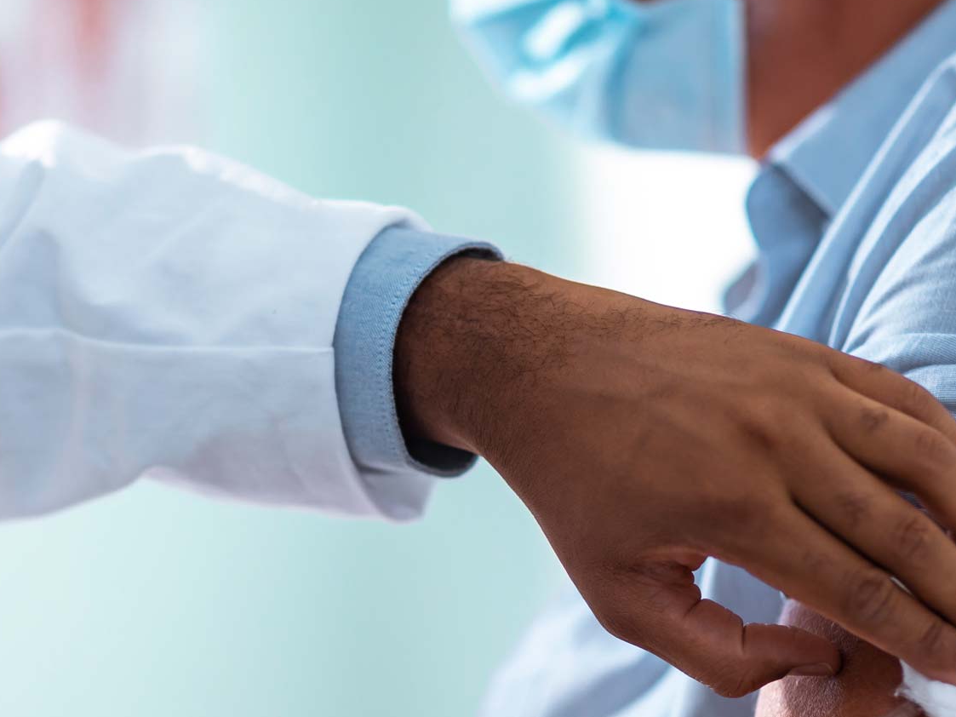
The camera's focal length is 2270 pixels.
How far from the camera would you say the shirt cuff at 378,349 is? 83.1 centimeters
